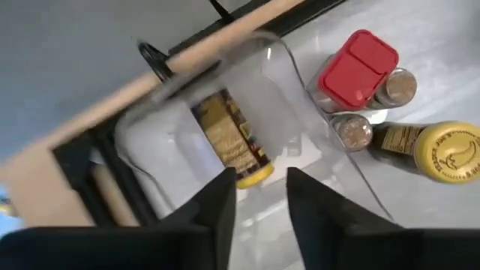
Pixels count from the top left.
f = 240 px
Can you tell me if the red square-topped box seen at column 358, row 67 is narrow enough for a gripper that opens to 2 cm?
No.
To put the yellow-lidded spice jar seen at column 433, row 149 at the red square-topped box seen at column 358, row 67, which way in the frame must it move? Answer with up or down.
Up.
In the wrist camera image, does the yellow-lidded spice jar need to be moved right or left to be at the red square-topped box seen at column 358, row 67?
Left.
